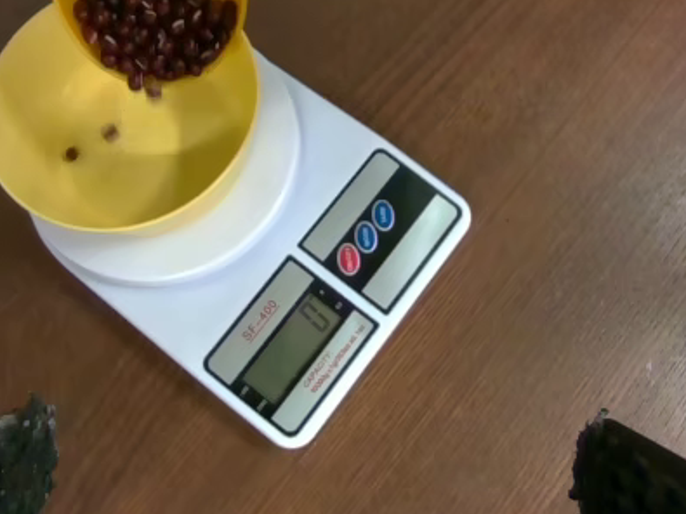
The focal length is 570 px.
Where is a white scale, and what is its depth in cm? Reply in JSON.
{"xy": [271, 294], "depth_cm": 27.5}
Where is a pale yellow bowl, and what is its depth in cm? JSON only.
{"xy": [143, 181], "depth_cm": 27.3}
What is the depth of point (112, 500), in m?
0.271
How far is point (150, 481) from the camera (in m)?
0.273
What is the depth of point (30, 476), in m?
0.088
